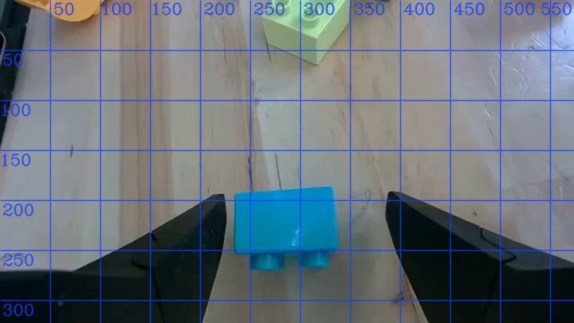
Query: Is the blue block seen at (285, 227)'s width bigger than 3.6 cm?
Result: no
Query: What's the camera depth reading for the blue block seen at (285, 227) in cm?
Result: 8.9
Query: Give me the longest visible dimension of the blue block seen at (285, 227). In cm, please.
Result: 3.1
